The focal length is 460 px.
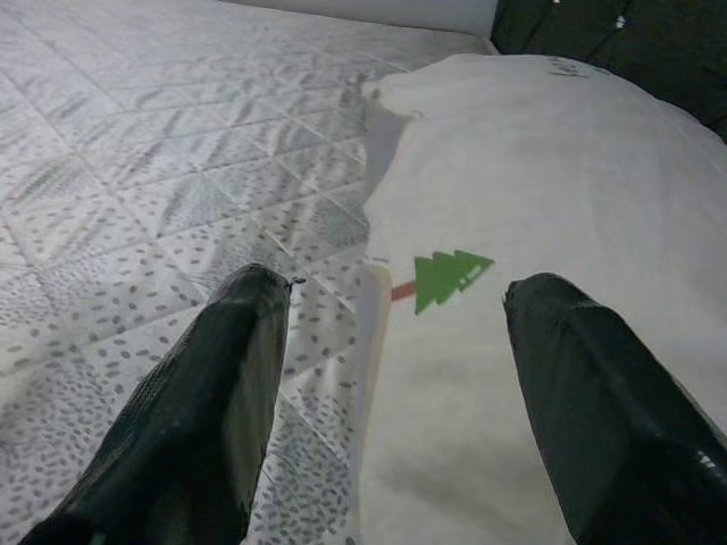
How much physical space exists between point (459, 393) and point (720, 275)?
0.127 m

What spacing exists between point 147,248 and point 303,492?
267 millimetres

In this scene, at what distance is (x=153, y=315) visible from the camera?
0.359 meters

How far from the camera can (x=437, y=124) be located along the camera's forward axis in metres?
0.372

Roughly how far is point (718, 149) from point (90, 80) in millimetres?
798

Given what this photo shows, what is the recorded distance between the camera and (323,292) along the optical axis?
1.334ft

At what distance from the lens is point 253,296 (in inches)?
3.17

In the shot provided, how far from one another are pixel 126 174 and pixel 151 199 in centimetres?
6.2

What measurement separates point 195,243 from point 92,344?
0.440ft

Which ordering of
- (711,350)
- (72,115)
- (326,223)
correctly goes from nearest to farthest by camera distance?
1. (711,350)
2. (326,223)
3. (72,115)

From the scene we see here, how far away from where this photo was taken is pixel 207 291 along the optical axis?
388 millimetres

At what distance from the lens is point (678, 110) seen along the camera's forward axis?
1.217 feet

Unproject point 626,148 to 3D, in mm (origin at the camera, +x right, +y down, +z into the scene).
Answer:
(164, -73, 284)

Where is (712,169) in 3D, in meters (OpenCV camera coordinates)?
(0.205, -0.056, 0.268)

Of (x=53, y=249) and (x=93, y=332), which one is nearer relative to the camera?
(x=93, y=332)

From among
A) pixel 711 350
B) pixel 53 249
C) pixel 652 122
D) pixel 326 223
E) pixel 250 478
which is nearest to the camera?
pixel 250 478

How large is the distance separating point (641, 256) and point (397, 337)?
0.403 feet

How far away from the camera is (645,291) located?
8.00 inches

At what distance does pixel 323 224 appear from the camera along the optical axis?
1.597ft

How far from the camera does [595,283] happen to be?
21.1 cm

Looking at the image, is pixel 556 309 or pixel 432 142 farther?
pixel 432 142

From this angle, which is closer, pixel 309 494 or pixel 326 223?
pixel 309 494

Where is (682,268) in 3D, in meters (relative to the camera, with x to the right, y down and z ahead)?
(0.145, 0.001, 0.208)
